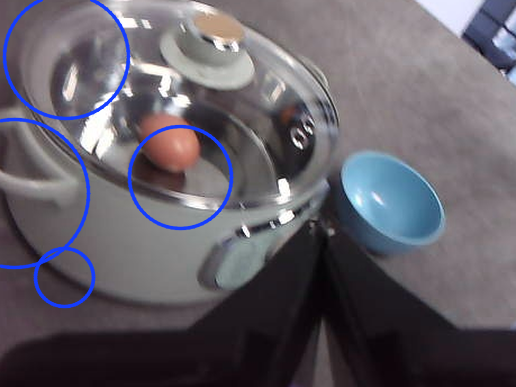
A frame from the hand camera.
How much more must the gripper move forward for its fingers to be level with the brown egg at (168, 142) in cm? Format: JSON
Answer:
{"answer_cm": 26.9}
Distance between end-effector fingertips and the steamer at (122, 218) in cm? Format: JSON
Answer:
{"answer_cm": 21.5}
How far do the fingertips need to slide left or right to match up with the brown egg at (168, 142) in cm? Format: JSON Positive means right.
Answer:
{"right_cm": -12.3}
